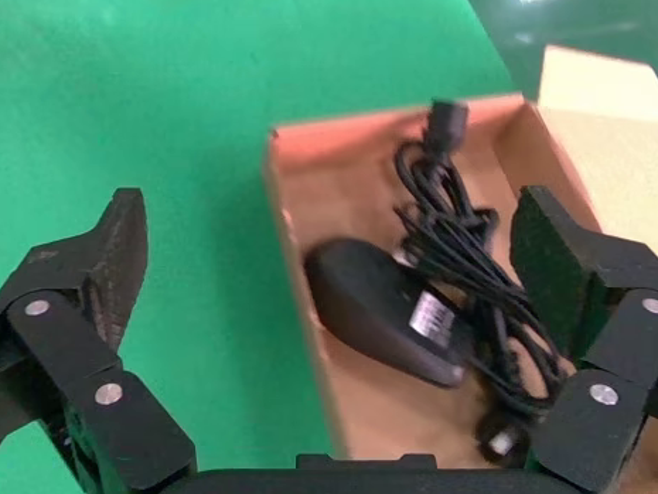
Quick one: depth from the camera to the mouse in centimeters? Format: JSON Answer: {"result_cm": 32.0}
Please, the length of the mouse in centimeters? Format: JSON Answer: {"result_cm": 10.1}
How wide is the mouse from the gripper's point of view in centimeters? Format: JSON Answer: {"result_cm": 5.1}
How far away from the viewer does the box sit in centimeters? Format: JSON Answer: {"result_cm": 37.1}
